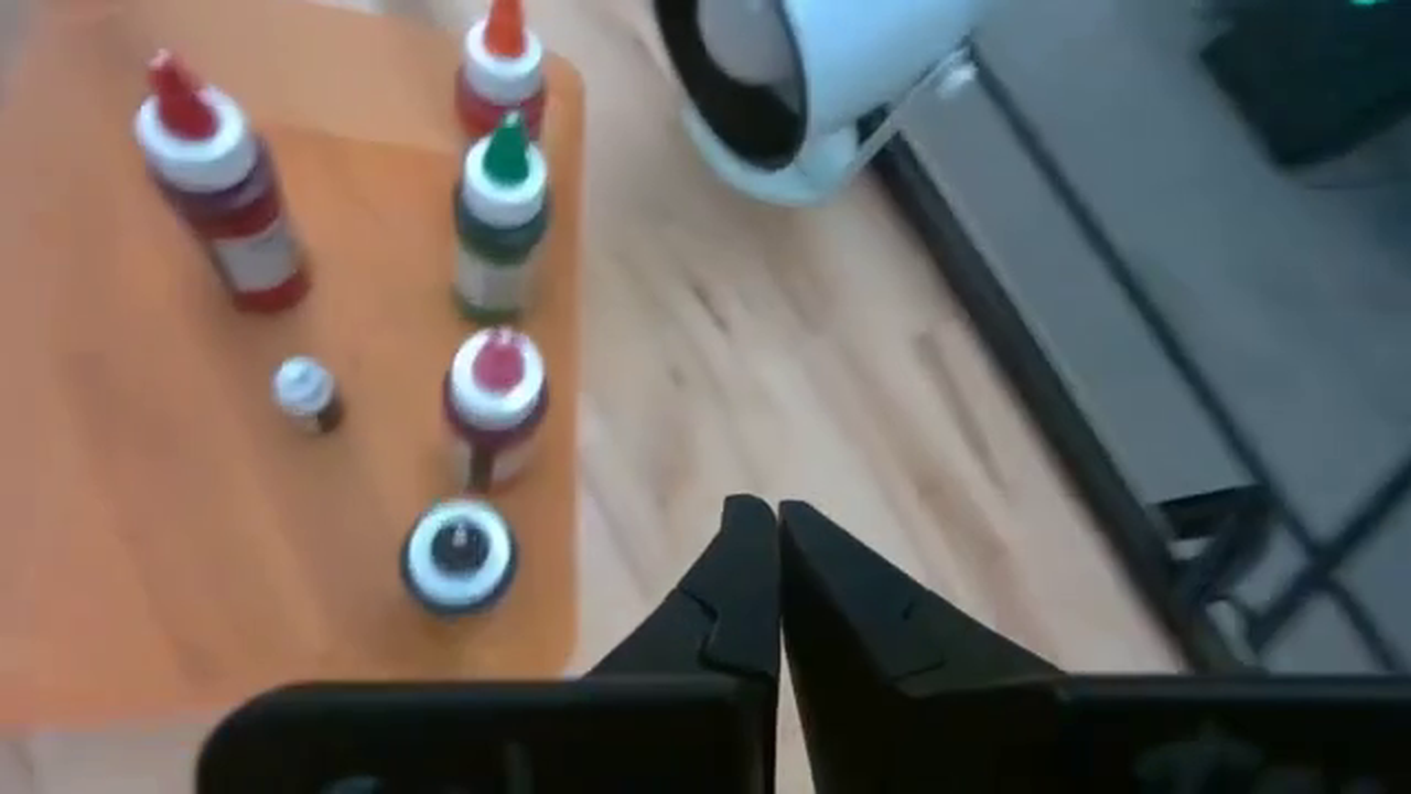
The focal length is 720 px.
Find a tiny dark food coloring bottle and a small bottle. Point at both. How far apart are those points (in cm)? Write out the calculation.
Tiny dark food coloring bottle: at (457, 550), depth ≈ 19.8 cm
Small bottle: at (203, 146), depth ≈ 21.3 cm
Offset in the image plane ≈ 14.3 cm
Depth offset = 21.3 - 19.8 = 1.5 cm
Total distance = sqrt(offset in the image plane^2 + depth offset^2) = sqrt(14.3^2 + 1.5^2) = 14.4 cm
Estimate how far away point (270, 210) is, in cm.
24.5
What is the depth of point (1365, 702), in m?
0.04
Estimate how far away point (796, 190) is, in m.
0.40
